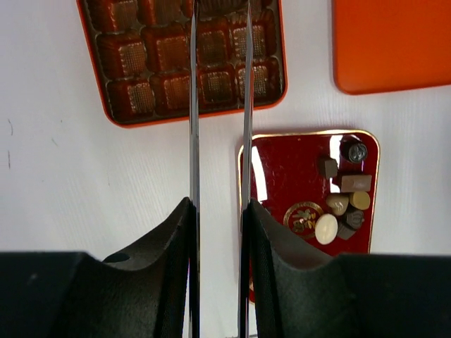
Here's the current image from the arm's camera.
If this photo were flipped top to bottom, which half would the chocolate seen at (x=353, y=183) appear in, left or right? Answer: right
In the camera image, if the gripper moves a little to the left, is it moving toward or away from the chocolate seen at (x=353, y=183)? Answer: away from
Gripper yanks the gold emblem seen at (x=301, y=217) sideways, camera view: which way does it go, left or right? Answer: left
